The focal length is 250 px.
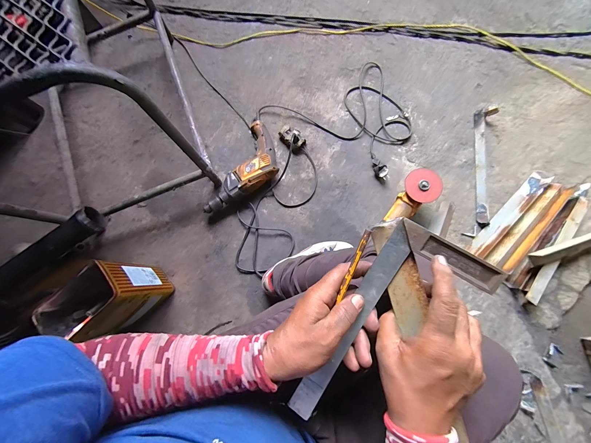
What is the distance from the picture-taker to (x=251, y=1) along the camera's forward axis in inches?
40.10

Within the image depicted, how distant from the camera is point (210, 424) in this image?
25.4 centimetres

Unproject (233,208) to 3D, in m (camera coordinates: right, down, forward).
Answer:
(-0.199, -0.040, 0.797)

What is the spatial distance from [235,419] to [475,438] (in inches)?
11.49

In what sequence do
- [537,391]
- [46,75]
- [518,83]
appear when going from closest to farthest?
[46,75]
[537,391]
[518,83]

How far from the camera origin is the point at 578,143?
33.34 inches

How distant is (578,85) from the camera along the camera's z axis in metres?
0.899

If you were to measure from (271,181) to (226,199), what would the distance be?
0.510 ft

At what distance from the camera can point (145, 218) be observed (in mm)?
828

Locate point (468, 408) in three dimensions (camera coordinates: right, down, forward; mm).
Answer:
(212, 230, 307)

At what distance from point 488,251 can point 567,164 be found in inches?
17.29

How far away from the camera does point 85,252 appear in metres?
0.783

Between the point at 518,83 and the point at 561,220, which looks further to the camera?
the point at 518,83

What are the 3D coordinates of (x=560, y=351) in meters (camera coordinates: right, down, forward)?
(0.746, 0.366, 0.705)

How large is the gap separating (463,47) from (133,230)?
53.45 inches

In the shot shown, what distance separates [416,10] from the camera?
0.981 meters

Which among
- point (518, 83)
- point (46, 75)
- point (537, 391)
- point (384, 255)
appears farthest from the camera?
point (518, 83)

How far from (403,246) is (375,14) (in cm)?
112.3

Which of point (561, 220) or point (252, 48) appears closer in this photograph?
point (561, 220)

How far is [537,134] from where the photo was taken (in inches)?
33.78

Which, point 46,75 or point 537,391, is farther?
point 537,391

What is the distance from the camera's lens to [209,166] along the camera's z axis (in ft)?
2.372

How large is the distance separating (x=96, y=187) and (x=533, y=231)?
1.435 meters
